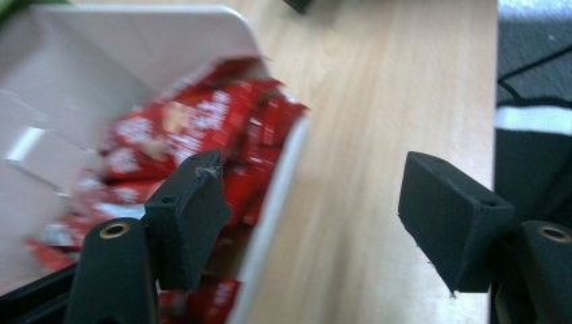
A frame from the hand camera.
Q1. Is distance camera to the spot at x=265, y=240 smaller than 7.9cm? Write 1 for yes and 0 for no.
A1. 0

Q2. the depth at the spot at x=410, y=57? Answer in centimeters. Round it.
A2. Roughly 23cm.

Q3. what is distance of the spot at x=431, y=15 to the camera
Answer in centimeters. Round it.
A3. Roughly 24cm.

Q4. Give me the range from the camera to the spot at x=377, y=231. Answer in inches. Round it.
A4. Roughly 7in.

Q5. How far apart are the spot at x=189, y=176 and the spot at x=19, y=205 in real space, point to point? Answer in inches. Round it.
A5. Roughly 6in.

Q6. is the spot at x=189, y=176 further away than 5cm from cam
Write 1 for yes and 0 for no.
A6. 1

